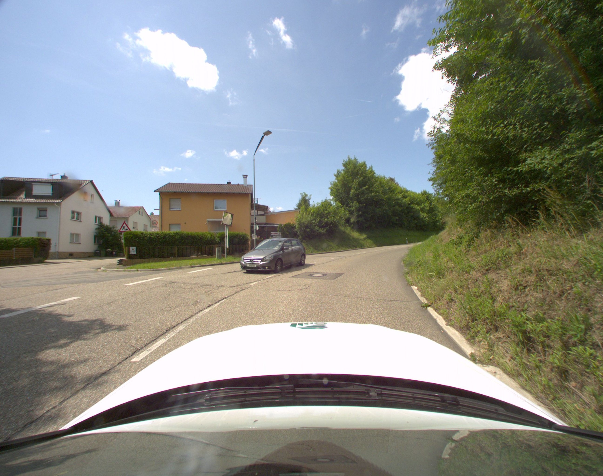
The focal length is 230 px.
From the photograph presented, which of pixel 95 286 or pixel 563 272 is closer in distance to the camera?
pixel 563 272

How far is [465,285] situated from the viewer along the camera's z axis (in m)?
3.99

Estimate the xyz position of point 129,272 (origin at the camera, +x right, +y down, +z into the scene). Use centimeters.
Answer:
(-874, 174, 1121)

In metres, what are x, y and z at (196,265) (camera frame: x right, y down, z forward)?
(-6.11, 1.60, 12.59)

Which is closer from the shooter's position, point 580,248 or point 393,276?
point 580,248

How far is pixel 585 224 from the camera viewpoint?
313cm

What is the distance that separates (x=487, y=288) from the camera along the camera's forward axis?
349 cm

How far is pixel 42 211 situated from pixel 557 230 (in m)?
43.9

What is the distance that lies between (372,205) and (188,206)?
32.1 meters

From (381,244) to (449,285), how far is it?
32.5 m

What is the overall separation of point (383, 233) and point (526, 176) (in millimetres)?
38131

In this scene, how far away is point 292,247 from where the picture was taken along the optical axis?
11344 millimetres

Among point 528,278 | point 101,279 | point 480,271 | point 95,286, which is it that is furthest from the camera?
point 101,279

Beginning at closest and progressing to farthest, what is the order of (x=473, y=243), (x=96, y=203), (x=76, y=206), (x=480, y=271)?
(x=480, y=271)
(x=473, y=243)
(x=76, y=206)
(x=96, y=203)

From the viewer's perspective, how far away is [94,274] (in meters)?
10.6

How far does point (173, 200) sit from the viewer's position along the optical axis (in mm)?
23971

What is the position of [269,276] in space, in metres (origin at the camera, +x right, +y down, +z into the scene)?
(-1.42, 1.55, 8.99)

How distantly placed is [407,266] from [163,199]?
2487 cm

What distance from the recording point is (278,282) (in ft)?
23.9

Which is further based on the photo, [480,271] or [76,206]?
[76,206]

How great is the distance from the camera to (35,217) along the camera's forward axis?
26.0 m

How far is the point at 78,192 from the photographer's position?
29.3 meters

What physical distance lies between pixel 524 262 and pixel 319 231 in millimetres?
23098
